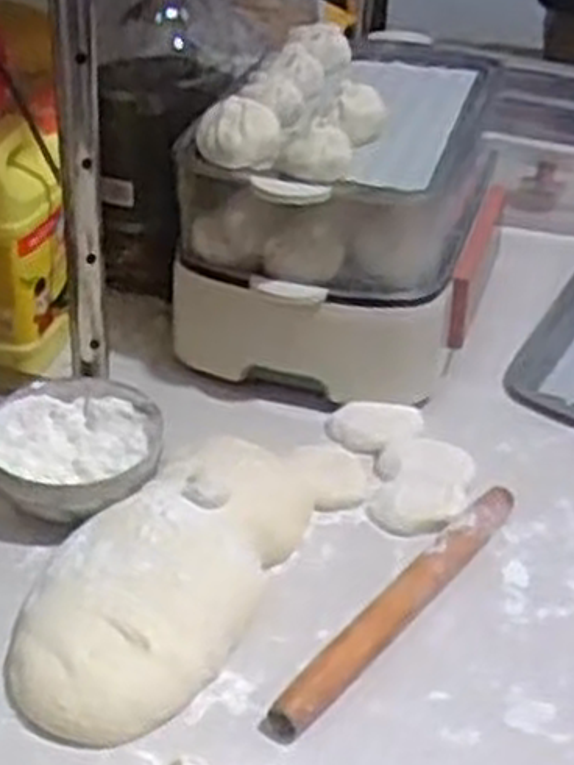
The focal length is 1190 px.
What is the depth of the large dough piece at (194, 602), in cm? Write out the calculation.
Edge pixels: (306, 447), (63, 742)
Real size: about 27.1 cm
Apparent size = sqrt((306 - 63)^2 + (742 - 447)^2) = 382 px
Distance from the camera = focal length * real size / apparent size = 1190 * 27.1 / 382 = 84.4 cm
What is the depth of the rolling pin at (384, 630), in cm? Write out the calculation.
Edge pixels: (510, 493), (266, 736)
Real size: about 23.3 cm
Apparent size = sqrt((510 - 266)^2 + (736 - 493)^2) = 344 px
Distance from the camera = focal length * real size / apparent size = 1190 * 23.3 / 344 = 80.6 cm
